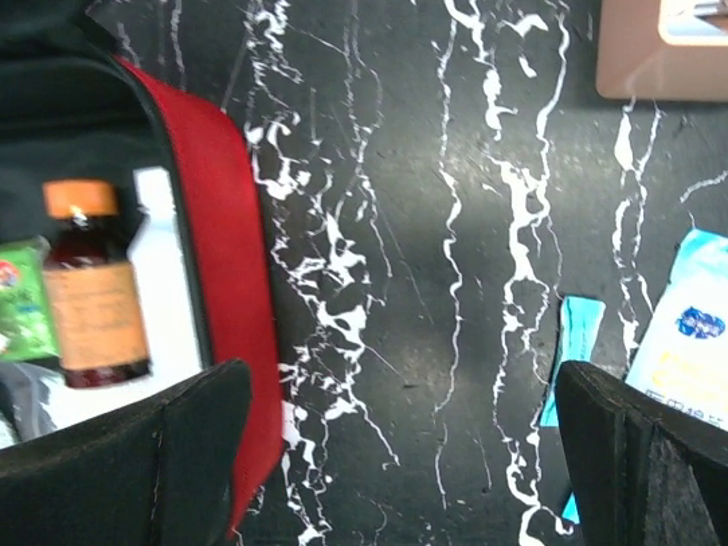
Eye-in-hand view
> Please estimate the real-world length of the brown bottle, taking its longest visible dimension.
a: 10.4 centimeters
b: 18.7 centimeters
a
